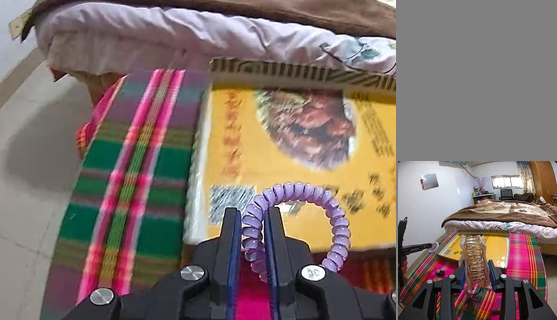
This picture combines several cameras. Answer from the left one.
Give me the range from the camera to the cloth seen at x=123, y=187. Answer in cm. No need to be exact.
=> 26cm
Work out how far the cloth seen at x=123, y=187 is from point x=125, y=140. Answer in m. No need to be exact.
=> 0.06m
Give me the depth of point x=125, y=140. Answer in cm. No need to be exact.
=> 30cm
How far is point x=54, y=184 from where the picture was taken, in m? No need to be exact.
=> 0.88m
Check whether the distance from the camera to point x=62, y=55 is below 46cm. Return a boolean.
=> False
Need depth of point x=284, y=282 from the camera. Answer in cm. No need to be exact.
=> 8cm
